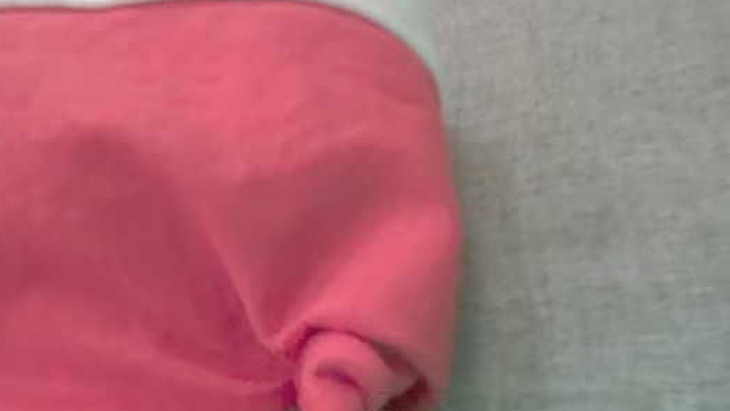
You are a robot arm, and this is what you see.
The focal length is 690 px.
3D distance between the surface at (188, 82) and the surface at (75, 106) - 1.7 centimetres.
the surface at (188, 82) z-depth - 10.6 centimetres.
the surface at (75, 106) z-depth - 10.3 centimetres.
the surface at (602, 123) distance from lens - 13.9 centimetres.
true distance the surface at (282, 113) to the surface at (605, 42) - 8.6 centimetres.
